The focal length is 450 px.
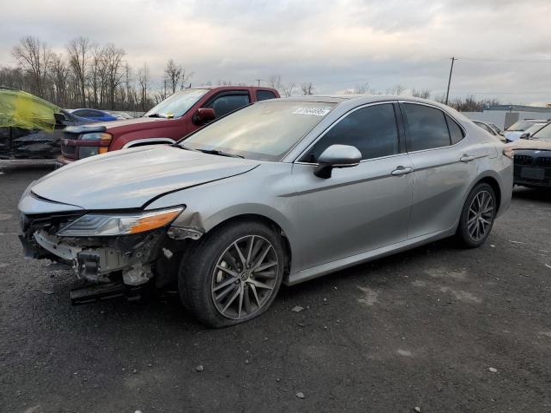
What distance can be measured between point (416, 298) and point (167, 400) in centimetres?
222

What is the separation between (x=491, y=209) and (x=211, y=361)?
3.79m

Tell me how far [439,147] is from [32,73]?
6662 centimetres

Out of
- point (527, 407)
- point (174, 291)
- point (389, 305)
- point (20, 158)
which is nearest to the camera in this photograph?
point (527, 407)

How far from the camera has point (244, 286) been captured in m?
3.12

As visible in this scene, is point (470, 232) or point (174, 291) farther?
point (470, 232)

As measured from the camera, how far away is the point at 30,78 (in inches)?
2322

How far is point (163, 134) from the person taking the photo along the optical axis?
22.0ft

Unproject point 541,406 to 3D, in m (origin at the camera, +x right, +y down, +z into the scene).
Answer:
(1.43, 1.07, 2.42)

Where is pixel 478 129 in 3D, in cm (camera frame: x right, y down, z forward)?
(226, -85, 500)

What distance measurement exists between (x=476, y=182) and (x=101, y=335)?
155 inches

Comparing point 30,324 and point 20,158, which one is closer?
point 30,324

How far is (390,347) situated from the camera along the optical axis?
2.95 meters

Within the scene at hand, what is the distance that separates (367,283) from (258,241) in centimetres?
135

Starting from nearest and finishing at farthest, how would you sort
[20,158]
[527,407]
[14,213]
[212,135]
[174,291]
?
[527,407]
[174,291]
[212,135]
[14,213]
[20,158]

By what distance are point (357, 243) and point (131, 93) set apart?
6709cm

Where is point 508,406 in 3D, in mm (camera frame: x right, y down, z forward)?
(1246, 1071, 2409)

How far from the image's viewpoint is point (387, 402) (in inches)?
94.8

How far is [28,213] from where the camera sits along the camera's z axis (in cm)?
287

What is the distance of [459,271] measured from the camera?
4.39 m

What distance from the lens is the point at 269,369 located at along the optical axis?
105 inches

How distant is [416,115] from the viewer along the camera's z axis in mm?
4361

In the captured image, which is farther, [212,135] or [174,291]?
[212,135]
